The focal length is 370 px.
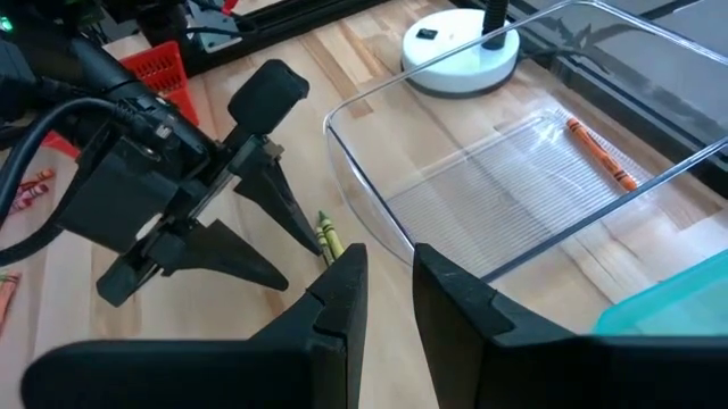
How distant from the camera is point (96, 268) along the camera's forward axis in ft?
1.087

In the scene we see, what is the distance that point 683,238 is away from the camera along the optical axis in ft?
0.872

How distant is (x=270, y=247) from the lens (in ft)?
1.037

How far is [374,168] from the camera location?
35.0cm

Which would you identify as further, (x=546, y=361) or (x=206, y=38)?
(x=206, y=38)

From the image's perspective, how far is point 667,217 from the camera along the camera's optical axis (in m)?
0.277

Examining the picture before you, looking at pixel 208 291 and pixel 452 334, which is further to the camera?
pixel 208 291

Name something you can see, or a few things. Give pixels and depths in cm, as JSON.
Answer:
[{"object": "orange crayon", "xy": [597, 153], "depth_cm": 31.4}]

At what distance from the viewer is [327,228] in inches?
12.21

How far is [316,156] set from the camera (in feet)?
1.218

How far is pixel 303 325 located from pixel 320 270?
0.781 ft

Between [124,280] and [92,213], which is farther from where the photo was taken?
[124,280]

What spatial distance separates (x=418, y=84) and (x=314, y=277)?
24.4 centimetres

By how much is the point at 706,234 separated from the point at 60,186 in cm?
59.9

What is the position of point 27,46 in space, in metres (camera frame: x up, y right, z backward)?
(0.068, -0.145, -0.159)

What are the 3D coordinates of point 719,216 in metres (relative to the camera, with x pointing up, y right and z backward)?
(-0.011, 0.265, -0.271)

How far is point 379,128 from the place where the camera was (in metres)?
0.381

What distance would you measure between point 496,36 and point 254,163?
29.1cm
